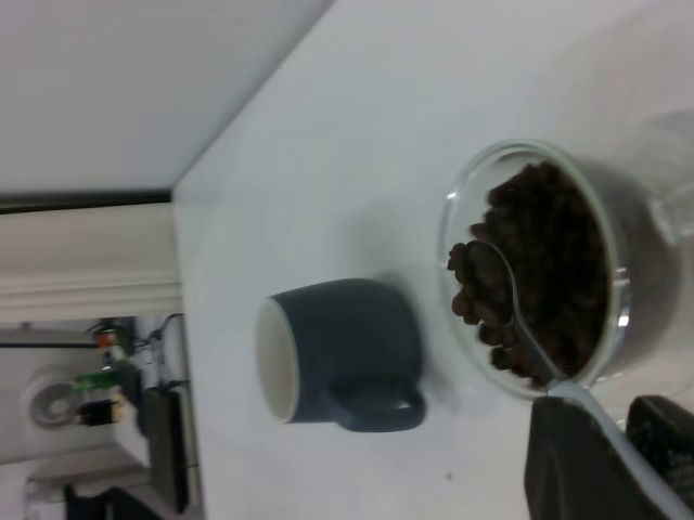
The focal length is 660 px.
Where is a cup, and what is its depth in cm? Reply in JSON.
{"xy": [338, 343], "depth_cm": 38.2}
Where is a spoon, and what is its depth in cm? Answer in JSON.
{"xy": [662, 497], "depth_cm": 11.2}
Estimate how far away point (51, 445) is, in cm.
278.3
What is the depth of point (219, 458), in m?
0.89
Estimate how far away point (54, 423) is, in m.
2.77
